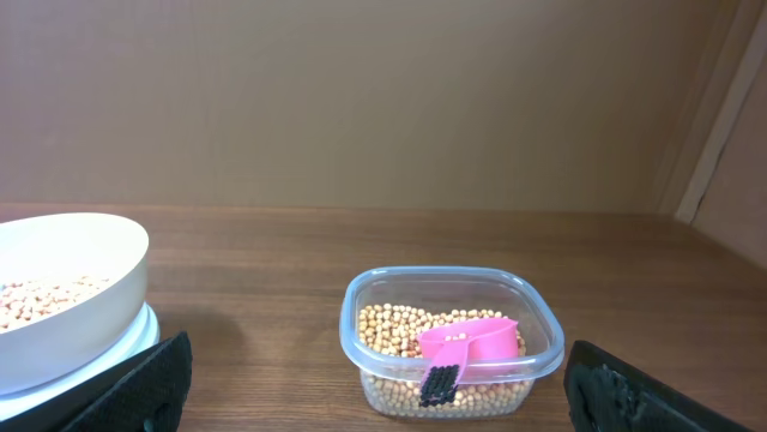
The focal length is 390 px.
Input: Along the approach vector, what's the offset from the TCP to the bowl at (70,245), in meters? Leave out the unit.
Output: 0.230
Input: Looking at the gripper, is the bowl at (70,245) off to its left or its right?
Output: left
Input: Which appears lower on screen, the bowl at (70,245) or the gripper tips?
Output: the gripper tips
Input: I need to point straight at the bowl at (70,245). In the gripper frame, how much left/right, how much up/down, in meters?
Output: 0.281 left, then 0.098 down
